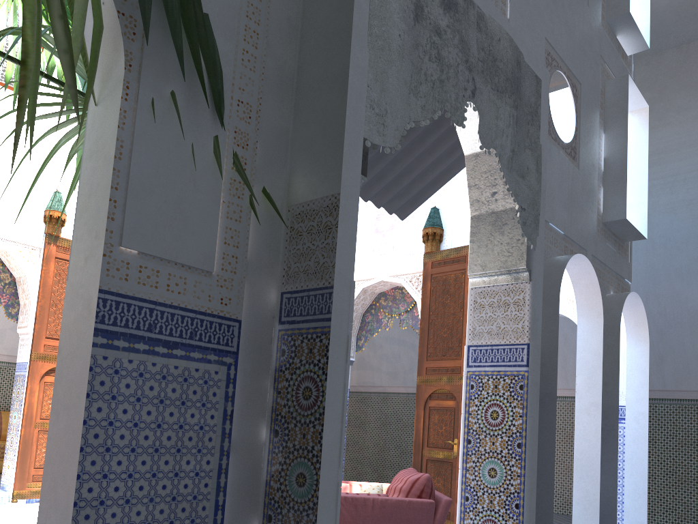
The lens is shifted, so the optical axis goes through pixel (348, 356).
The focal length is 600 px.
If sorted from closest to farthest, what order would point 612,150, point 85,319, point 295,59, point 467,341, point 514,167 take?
point 85,319, point 295,59, point 514,167, point 467,341, point 612,150

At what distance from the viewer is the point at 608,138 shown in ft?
12.9

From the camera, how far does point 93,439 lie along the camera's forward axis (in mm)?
1302

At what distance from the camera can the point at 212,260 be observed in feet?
5.06

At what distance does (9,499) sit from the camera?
5417 millimetres

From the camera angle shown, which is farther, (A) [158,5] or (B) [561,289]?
(B) [561,289]

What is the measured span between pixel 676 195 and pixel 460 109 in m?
5.46

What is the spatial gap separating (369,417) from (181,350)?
7294 mm

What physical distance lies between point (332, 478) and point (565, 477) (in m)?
5.93

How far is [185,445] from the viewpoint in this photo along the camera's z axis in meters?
1.48

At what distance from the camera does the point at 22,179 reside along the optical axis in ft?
18.2

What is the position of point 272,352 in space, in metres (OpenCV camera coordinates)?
(-0.22, -0.01, 1.72)

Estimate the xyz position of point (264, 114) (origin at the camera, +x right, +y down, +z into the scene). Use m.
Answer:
(-0.24, -0.69, 1.71)

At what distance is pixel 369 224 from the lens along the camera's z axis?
608cm

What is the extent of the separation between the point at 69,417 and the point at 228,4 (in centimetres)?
117

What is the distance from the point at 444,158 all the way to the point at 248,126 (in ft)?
5.61

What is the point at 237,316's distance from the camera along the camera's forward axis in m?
1.61

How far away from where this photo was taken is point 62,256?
5756mm

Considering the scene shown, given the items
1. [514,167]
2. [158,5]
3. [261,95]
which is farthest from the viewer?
[514,167]

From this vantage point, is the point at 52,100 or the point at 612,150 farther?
the point at 52,100

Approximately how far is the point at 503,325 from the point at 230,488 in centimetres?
136

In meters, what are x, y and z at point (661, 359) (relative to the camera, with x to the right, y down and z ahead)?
(3.27, 0.04, 6.24)

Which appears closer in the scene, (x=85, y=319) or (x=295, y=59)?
(x=85, y=319)
